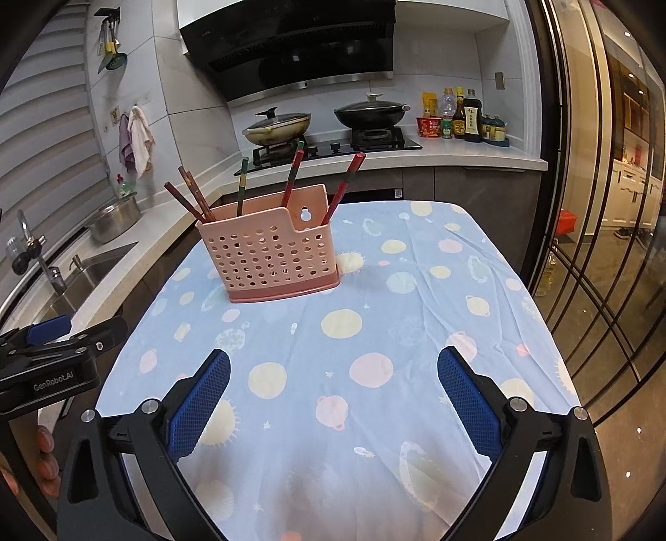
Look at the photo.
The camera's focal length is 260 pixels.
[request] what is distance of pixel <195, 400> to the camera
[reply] 7.0 cm.
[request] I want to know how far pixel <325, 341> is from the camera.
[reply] 31.7 cm.
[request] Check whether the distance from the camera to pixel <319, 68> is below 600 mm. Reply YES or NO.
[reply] NO.
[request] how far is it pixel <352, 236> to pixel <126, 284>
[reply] 51.6 cm.
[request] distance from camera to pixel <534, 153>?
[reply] 75.2 cm.
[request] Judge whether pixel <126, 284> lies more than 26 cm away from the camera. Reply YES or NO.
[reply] YES.
